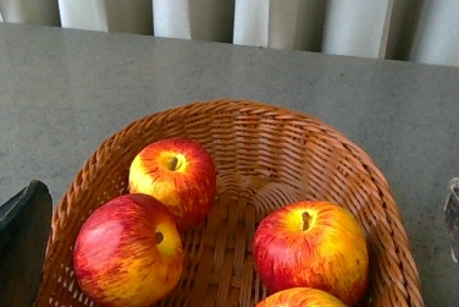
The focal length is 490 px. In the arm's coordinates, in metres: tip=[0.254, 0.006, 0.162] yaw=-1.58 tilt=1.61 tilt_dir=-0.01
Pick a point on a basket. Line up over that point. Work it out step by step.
Basket: at (277, 157)
Spot straight below the gripper: below the picture
Offset right in the picture ≈ 0.067 m
Offset up in the picture ≈ 0.286 m
Picture right, in the arm's axes = (cos(yaw), sin(yaw)) = (cos(-1.58), sin(-1.58)) = (-0.009, -1.000)
Picture up, in the arm's axes = (-sin(yaw), cos(yaw)) = (1.000, -0.009)
Move = offset right · picture right + offset up · picture up = 0.067 · (-0.009, -1.000) + 0.286 · (1.000, -0.009) = (0.285, -0.070) m
Target = tip + move = (0.254, 0.006) + (0.285, -0.070) = (0.539, -0.064) m
Distance to move = √(0.285² + (-0.070)²) = 0.293 m
Lined up before moving (within 0.02 m)? 0.293 ≥ 0.02, so no
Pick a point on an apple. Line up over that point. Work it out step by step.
Apple: at (128, 253)
Spot straight below the gripper: below the picture
Offset right in the picture ≈ -0.047 m
Offset up in the picture ≈ 0.134 m
Picture right, in the arm's axes = (cos(yaw), sin(yaw)) = (cos(-1.58), sin(-1.58)) = (-0.009, -1.000)
Picture up, in the arm's axes = (-sin(yaw), cos(yaw)) = (1.000, -0.009)
Move = offset right · picture right + offset up · picture up = -0.047 · (-0.009, -1.000) + 0.134 · (1.000, -0.009) = (0.134, 0.046) m
Target = tip + move = (0.254, 0.006) + (0.134, 0.046) = (0.388, 0.052) m
Distance to move = √(0.134² + 0.046²) = 0.142 m
Lined up before moving (within 0.02 m)? 0.142 ≥ 0.02, so no
